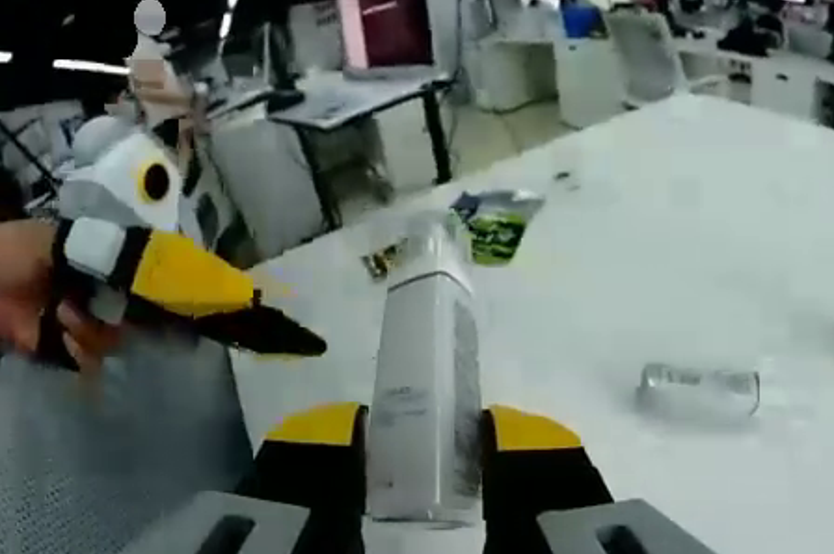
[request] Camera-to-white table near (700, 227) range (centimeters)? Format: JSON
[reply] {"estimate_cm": 35.6}
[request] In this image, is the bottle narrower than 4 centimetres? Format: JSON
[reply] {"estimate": true}
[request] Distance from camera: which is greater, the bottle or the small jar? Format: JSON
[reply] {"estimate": "small jar"}
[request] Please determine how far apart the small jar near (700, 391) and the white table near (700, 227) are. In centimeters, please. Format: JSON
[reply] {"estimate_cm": 24.8}
